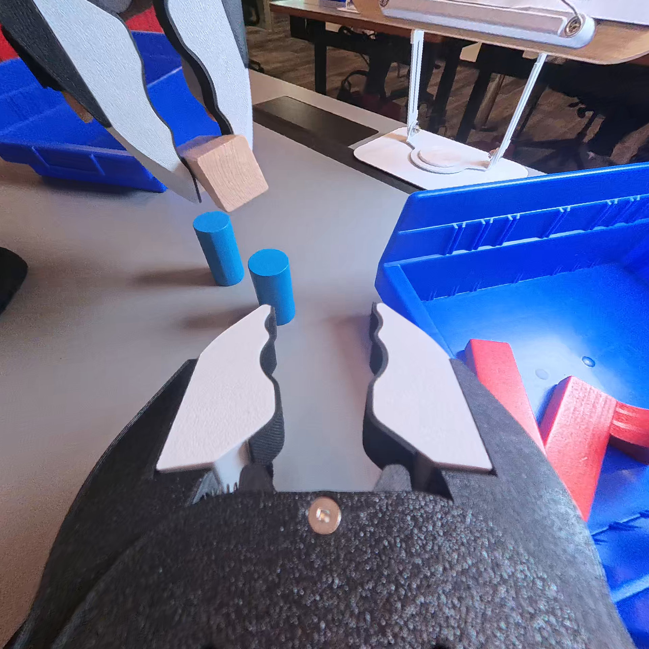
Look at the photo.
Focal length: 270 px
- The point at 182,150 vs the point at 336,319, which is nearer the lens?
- The point at 182,150.
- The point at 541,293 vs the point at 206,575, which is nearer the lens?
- The point at 206,575.
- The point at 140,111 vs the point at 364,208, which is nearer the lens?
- The point at 140,111.
